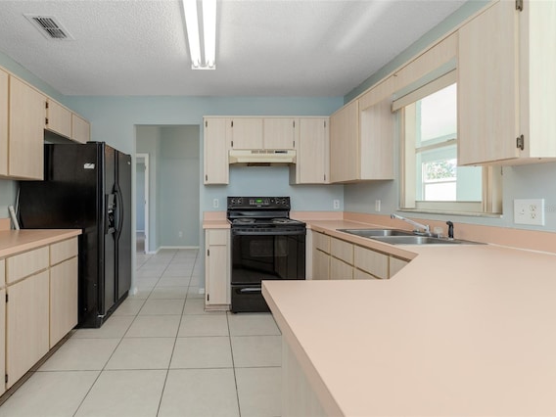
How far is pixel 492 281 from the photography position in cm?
109

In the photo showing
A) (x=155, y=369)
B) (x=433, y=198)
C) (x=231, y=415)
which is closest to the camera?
(x=231, y=415)

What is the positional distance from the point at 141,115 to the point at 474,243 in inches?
140

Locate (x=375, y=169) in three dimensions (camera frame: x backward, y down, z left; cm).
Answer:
(-307, -35, -89)

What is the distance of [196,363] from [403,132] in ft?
8.25

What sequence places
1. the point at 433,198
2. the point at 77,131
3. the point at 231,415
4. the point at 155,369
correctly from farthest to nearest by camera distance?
1. the point at 77,131
2. the point at 433,198
3. the point at 155,369
4. the point at 231,415

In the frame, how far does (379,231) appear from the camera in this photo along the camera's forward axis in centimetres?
287

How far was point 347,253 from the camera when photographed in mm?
2586

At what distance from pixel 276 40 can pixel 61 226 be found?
240cm

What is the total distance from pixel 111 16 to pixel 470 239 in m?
2.81

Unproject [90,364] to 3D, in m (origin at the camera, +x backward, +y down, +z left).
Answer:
(-2.19, 1.06, 1.27)

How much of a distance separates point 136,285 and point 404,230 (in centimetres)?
309

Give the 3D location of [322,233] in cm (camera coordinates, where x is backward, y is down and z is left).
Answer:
(-318, 24, -42)

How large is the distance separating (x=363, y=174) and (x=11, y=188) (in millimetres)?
3076

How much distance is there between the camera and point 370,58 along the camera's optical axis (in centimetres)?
301

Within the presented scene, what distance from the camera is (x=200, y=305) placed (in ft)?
11.3

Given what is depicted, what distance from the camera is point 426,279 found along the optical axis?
1.11 metres

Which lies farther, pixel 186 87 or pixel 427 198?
pixel 186 87

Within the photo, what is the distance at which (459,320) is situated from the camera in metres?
0.72

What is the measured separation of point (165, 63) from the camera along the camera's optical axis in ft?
9.74

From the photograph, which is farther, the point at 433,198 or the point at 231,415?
the point at 433,198

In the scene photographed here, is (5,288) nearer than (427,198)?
Yes

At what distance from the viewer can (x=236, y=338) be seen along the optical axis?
2660 mm
